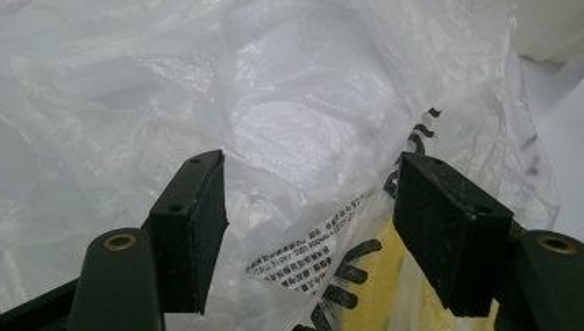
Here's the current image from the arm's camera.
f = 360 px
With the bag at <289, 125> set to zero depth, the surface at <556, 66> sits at 11.7 cm.
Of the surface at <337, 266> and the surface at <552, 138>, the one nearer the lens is the surface at <337, 266>.
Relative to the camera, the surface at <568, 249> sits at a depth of 6.8 cm.
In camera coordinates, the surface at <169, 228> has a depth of 7.4 cm.
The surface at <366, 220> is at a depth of 17.7 cm.
